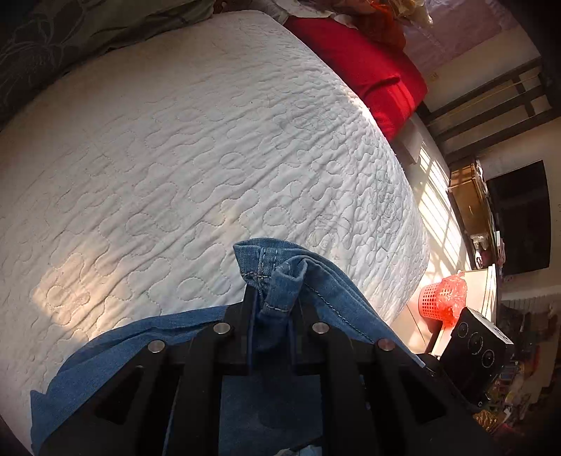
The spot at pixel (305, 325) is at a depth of 8.2 cm.
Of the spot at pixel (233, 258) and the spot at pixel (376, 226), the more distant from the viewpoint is the spot at pixel (376, 226).
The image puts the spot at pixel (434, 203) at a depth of 156.1 cm.
